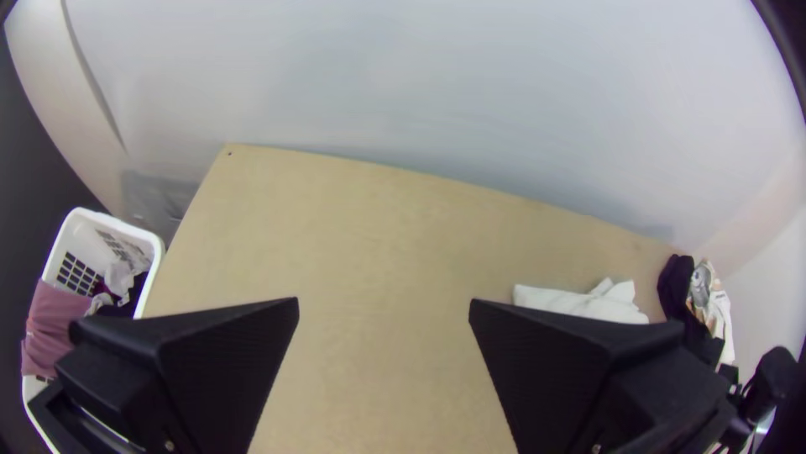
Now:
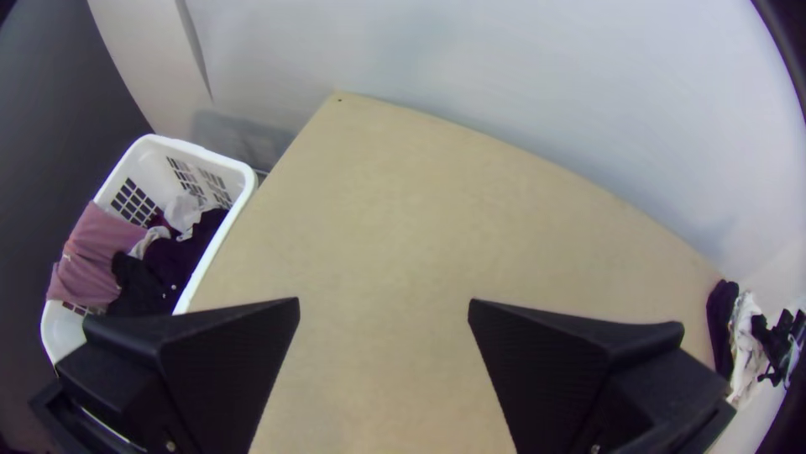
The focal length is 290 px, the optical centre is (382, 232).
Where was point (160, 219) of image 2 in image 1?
[102, 285]
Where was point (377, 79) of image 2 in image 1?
[260, 127]
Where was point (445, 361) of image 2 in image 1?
[342, 404]
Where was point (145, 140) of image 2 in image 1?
[75, 214]
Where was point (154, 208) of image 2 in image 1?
[94, 276]
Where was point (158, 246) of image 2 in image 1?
[102, 314]
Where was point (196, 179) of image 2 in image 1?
[122, 246]
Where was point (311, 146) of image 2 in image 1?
[204, 208]
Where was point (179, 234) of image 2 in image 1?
[119, 298]
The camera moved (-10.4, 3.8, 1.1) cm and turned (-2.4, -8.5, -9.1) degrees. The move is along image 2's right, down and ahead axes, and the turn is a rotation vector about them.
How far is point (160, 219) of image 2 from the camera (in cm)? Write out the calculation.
Match in image 1: (102, 285)
Lens distortion: too large to triangulate
Estimated depth ≈ 56.0 cm
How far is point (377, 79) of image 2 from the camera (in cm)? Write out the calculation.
Match in image 1: (260, 127)
Lens distortion: too large to triangulate
Estimated depth ≈ 46.3 cm
